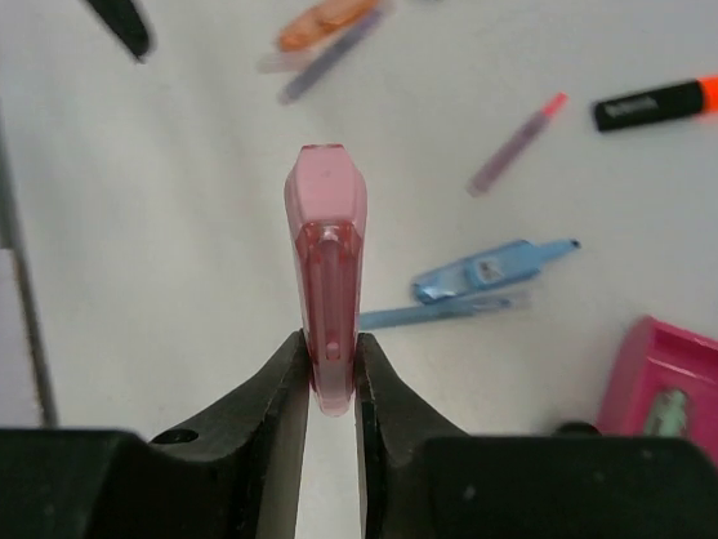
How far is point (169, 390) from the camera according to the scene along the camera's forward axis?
1.109 feet

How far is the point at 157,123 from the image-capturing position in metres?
0.397

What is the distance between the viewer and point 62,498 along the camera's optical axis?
0.101ft

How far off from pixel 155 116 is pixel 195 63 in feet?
0.180

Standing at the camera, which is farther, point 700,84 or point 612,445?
point 700,84

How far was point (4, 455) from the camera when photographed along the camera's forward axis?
1.27 inches

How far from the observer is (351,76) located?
399mm

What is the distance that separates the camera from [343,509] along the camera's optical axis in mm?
311

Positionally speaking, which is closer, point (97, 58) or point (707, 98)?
point (707, 98)

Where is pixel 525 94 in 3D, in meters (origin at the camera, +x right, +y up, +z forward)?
(0.126, 0.132, 0.387)

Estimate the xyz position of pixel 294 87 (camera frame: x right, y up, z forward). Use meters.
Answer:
(-0.050, 0.141, 0.394)

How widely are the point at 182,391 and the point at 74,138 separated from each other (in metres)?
0.222

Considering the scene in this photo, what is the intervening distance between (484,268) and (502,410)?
0.306 feet

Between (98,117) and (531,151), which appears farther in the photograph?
(98,117)

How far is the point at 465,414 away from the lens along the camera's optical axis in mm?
324

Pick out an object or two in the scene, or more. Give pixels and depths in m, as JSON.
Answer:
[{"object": "orange-capped highlighter", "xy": [670, 101], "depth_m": 0.363}, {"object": "purple pen", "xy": [329, 56], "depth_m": 0.399}, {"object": "orange clip", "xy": [335, 10], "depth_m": 0.402}, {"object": "translucent pink clip", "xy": [326, 236], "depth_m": 0.086}, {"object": "pink-purple pen", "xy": [516, 143], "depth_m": 0.371}]

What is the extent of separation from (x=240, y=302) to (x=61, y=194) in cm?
16.9

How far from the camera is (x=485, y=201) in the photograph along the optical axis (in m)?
0.364
